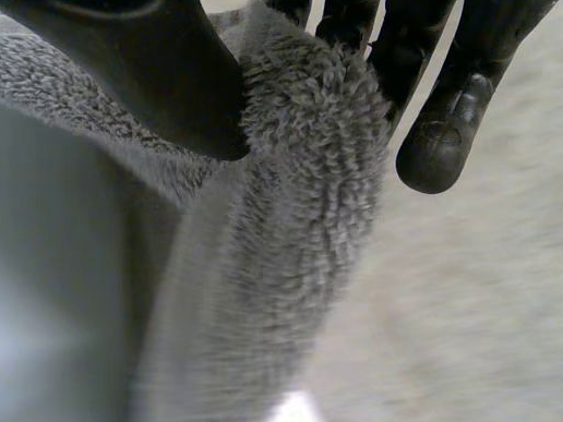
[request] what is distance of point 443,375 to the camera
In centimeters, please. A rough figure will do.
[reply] 53cm
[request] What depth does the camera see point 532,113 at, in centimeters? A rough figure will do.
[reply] 51cm
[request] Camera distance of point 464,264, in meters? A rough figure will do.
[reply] 0.53m
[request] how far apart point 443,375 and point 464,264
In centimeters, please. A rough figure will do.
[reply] 14cm
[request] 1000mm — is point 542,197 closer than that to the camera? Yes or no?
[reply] yes
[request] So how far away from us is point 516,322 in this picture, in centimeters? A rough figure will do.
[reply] 50cm
